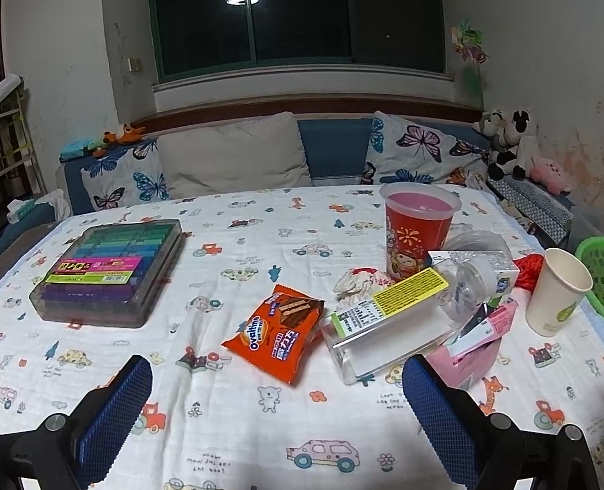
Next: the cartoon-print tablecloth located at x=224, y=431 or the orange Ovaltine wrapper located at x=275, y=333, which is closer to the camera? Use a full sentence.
Between the cartoon-print tablecloth located at x=224, y=431 and the orange Ovaltine wrapper located at x=275, y=333, the one closer to the camera is the cartoon-print tablecloth.
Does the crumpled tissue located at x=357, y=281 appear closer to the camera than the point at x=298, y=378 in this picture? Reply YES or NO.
NO
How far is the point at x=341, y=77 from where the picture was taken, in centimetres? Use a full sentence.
In this image, the depth of the point at x=341, y=77 is roughly 179.0 centimetres.
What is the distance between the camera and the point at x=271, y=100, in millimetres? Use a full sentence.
In camera coordinates, the point at x=271, y=100 has a depth of 1515 millimetres.
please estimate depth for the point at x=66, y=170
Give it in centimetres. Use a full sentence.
The estimated depth of the point at x=66, y=170 from the camera is 122.4 centimetres.
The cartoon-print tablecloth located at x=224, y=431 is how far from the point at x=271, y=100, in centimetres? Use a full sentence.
A straight line from the point at x=271, y=100 to the cartoon-print tablecloth located at x=224, y=431 would be 160.4 centimetres long.
